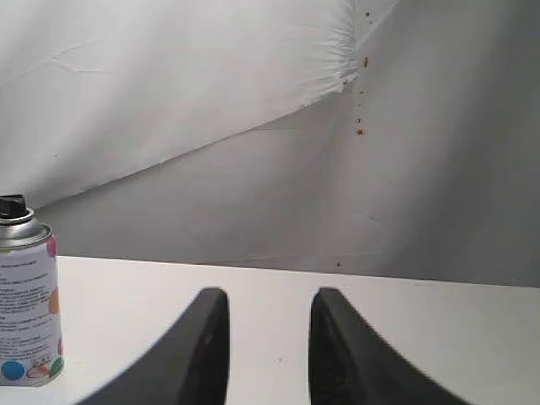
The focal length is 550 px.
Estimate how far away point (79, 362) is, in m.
0.511
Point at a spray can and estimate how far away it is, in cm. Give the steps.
Location: (20, 297)
Opposite edges: (11, 195), (23, 386)
Span in the image = sqrt((23 - 11)^2 + (386 - 195)^2) = 191 px
True span: about 16.3 cm
Depth = focal length * true span / span in the image = 550 * 16.3 / 191 = 46.9 cm
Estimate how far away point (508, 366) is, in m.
0.527
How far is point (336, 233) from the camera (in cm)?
99.1
